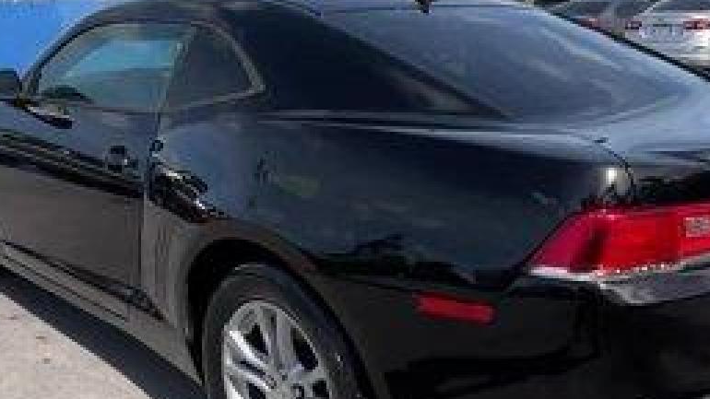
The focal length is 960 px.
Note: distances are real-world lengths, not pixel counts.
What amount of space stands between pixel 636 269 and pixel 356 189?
0.72 m

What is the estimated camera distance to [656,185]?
2023 mm

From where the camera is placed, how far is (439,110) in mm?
2512

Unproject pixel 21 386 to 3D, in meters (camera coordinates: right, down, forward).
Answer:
(-1.32, 0.75, 3.83)

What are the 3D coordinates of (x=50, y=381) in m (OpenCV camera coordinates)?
(-1.22, 0.73, 3.87)

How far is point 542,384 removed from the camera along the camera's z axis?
2.02 m

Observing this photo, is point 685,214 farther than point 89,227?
No

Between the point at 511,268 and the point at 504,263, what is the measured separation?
0.06 feet

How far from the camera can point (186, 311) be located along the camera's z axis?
10.00 feet

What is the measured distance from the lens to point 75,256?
12.3 ft

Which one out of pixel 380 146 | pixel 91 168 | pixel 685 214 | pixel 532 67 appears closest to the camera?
pixel 685 214

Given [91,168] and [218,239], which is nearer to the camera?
[218,239]

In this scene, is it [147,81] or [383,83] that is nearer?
[383,83]

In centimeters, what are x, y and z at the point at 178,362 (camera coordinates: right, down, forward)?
(-59, 54, 319)

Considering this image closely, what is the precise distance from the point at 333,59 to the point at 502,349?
3.66 feet

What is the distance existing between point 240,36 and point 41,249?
1.53 m

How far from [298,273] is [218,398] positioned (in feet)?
2.27

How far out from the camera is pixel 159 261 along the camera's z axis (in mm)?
3109

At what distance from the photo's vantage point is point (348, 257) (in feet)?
7.65

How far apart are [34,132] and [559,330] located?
8.97 feet

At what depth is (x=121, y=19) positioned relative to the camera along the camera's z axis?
3757mm

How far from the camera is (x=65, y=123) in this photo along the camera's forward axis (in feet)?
12.4

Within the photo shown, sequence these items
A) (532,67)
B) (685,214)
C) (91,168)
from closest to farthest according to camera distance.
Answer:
(685,214) → (532,67) → (91,168)
